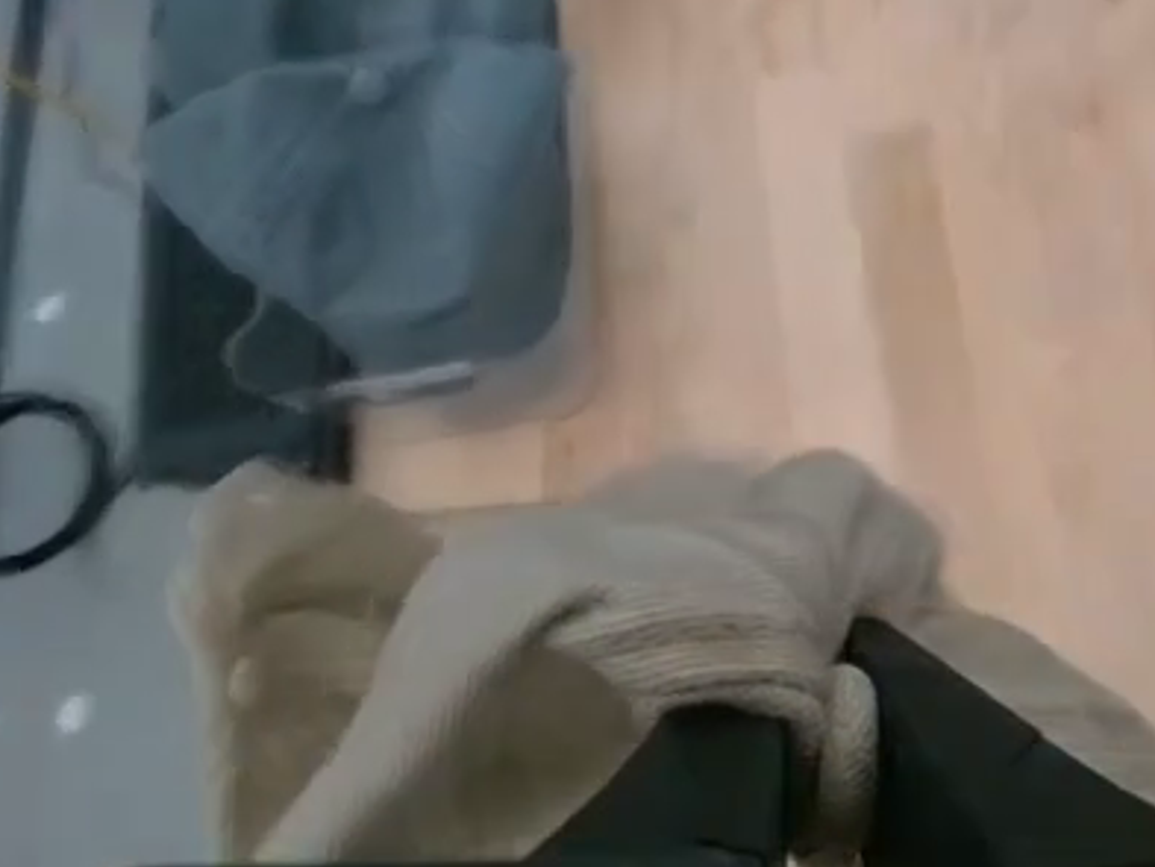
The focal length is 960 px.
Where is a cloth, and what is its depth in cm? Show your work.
Pixel: (354, 148)
Edge pixels: (145, 160), (568, 160)
Span in the image = 568 - 145 = 423 px
Real span: about 17.9 cm
Distance = focal length * real span / span in the image = 960 * 17.9 / 423 = 40.6 cm
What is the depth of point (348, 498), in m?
0.34
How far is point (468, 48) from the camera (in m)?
0.41
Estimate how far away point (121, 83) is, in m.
1.77
